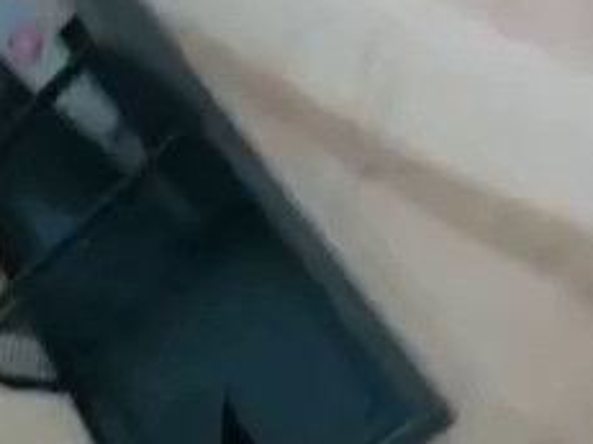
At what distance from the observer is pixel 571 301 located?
24.5cm

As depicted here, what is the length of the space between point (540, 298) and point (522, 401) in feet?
0.096

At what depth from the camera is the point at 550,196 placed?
0.254 m

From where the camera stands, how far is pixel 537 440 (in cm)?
23.8

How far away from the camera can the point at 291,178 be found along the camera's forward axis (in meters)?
0.285

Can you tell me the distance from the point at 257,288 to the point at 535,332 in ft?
0.280

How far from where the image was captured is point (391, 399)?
253 millimetres

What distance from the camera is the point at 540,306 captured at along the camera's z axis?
247 mm

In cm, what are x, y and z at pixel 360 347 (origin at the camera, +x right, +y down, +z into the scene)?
(1.9, 3.9, 26.1)

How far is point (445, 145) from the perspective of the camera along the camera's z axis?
0.269m

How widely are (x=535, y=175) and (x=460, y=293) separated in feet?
0.130

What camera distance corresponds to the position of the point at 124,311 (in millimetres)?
293

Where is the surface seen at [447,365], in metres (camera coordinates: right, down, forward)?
(0.043, 0.042, 0.251)

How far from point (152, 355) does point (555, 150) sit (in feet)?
0.466

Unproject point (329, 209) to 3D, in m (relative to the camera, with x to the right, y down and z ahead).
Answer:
(0.009, -0.004, 0.277)

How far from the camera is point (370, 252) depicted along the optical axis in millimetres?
268

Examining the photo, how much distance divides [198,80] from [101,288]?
0.084 meters
